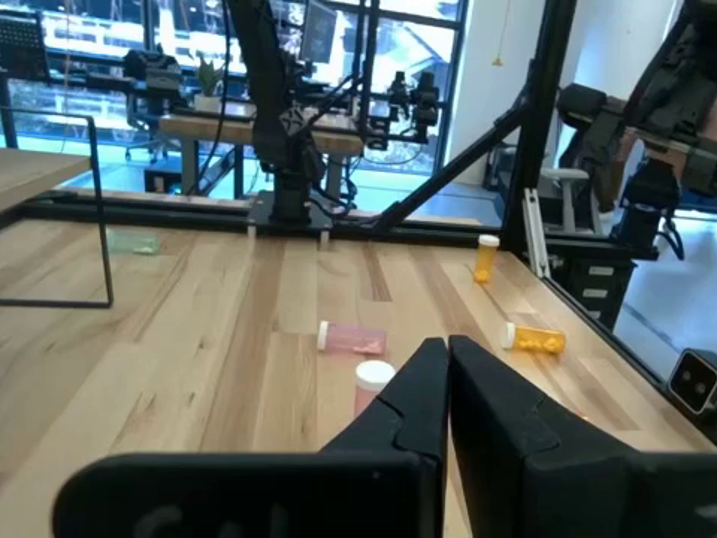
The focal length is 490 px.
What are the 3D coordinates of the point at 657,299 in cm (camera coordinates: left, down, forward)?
(-189.7, 19.4, 289.3)

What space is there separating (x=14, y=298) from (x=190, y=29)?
139.55 inches

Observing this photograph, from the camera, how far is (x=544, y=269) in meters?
0.717

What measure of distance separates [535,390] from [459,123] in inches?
195.49

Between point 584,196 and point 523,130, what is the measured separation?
184.6 centimetres

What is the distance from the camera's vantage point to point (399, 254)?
2.401ft

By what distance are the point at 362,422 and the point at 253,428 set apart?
0.309 m

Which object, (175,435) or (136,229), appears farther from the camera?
(136,229)

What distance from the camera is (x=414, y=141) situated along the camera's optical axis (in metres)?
2.356

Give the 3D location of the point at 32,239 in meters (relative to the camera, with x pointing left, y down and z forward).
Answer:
(0.412, -0.037, 0.647)

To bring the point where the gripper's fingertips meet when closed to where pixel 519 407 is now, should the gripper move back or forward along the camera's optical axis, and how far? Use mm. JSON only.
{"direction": "back", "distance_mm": 40}

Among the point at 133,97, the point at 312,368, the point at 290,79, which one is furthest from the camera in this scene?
the point at 133,97

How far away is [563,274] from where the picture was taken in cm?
83.0

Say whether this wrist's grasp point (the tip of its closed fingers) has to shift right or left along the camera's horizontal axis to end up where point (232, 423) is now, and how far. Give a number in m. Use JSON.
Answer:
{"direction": "left", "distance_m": 0.110}

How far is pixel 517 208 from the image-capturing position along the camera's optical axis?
2.583 feet

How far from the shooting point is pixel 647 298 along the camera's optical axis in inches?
114.22

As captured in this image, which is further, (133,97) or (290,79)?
(133,97)

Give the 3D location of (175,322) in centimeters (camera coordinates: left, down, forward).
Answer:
(17.6, 5.1, 48.4)

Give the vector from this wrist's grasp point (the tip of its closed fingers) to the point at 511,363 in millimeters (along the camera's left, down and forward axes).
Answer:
(-131, 73, 356)

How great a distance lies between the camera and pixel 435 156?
483.3 cm

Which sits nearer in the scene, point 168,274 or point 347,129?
point 168,274

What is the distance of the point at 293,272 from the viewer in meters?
0.629

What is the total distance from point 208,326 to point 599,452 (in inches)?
18.27

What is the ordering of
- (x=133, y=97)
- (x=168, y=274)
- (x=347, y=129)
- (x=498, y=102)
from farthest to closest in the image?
(x=498, y=102) → (x=133, y=97) → (x=347, y=129) → (x=168, y=274)

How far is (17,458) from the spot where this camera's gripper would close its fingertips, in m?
0.320

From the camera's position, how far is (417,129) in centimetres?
236.9

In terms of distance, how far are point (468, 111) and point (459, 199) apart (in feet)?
3.158
